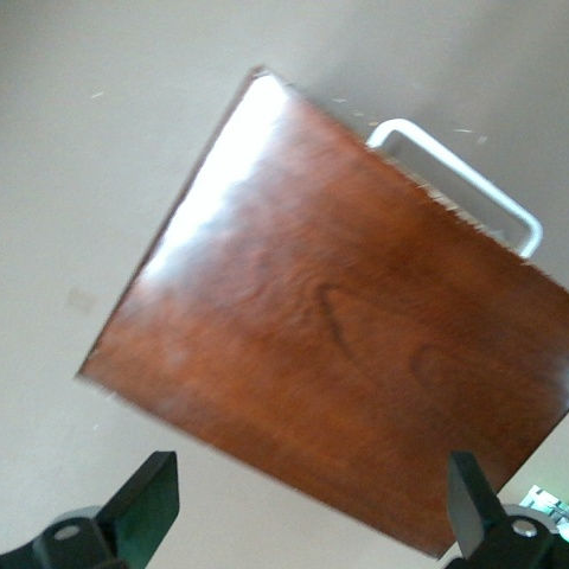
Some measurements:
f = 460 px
hand-frame displacement to the white handle at pixel <408, 129> - Right by 0.081 m, up by 0.206 m, forward by 0.356 m.
